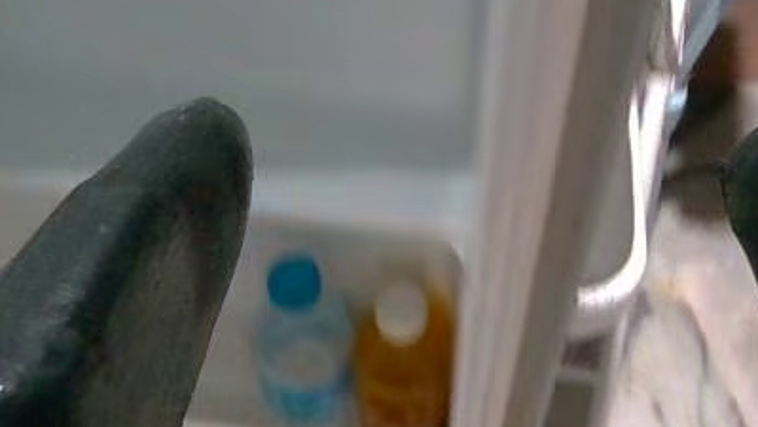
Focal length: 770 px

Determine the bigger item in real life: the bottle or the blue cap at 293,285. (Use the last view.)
the bottle
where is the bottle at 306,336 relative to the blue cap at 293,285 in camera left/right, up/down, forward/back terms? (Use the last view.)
right: 0.5 centimetres, then down: 3.4 centimetres, then forward: 1.6 centimetres
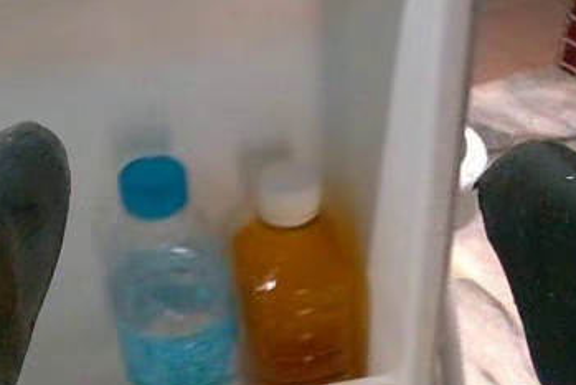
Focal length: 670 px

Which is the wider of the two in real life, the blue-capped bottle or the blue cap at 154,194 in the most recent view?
the blue-capped bottle
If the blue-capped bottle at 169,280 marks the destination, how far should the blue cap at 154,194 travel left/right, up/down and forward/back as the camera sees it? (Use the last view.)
right: 0.5 centimetres, then down: 4.1 centimetres, then forward: 1.5 centimetres
